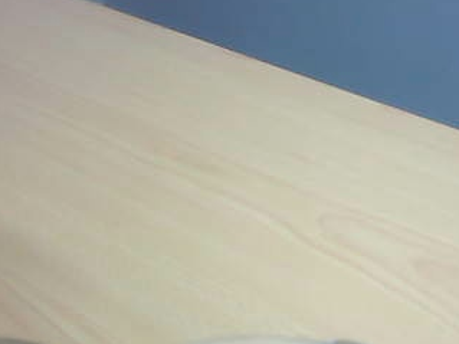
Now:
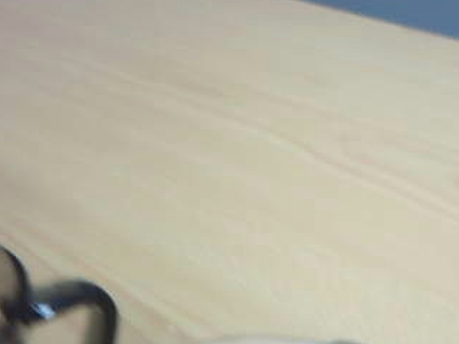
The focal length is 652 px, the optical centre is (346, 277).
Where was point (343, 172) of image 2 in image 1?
[321, 252]
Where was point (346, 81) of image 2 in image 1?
[327, 159]
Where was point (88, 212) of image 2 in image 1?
[100, 285]
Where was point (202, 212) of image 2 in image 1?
[198, 288]
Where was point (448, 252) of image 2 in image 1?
[406, 333]
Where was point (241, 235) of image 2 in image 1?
[231, 311]
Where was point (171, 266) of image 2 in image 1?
[172, 340]
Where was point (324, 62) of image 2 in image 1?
[308, 139]
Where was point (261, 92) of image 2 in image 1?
[251, 168]
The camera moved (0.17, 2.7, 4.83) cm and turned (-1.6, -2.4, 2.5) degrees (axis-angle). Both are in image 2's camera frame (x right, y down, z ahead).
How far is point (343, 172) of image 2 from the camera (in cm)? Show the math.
In image 1: (321, 252)
Lens distortion: small
Corrected for the turn = (321, 252) rotated by (1.6, 2.4, -2.5) degrees = (347, 234)
Shift in y = 234 - 172 = 62 px
Pixels from centre = 234 - 277 = -43 px
Depth = (focal length × move down - pixels from centre × move ahead) / shift = (652 × 2.7 - (-43) × 4.83) / 62 = (1760.4 - (-207.69)) / 62 = 1968.09 / 62 = 31.7 cm
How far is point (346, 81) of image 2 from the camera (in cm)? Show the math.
In image 1: (327, 159)
Lens distortion: small
Corrected for the turn = (327, 159) rotated by (1.6, 2.4, -2.5) degrees = (349, 141)
Shift in y = 141 - 81 = 60 px
Pixels from centre = 141 - 277 = -136 px
Depth = (focal length × move down - pixels from centre × move ahead) / shift = (652 × 2.7 - (-136) × 4.83) / 60 = (1760.4 - (-656.88)) / 60 = 2417.28 / 60 = 40.3 cm
